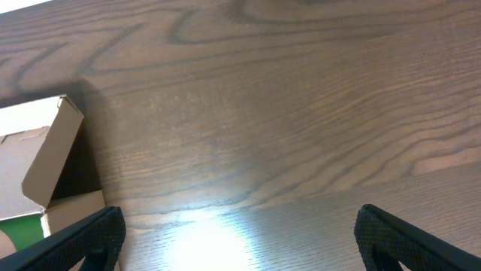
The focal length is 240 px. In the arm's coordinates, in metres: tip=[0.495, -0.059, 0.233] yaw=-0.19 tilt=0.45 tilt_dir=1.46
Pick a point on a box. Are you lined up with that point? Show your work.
Box: at (40, 123)
Going straight down, the gripper lands at: (246, 162)
Offset right in the image ≈ -0.271 m
Offset up in the image ≈ 0.053 m
Image right, in the arm's axes = (cos(yaw), sin(yaw)) = (cos(-0.19), sin(-0.19)) = (0.982, -0.189)
Image up, in the arm's axes = (-sin(yaw), cos(yaw)) = (0.189, 0.982)
Move = offset right × image right + offset up × image up = -0.271 × (0.982, -0.189) + 0.053 × (0.189, 0.982) = (-0.256, 0.103) m
Target = tip + move = (0.495, -0.059) + (-0.256, 0.103) = (0.239, 0.044) m
Length of the move = √((-0.256)² + 0.103²) = 0.276 m
Lined up (within 0.02 m)? 0.276 ≥ 0.02, so no
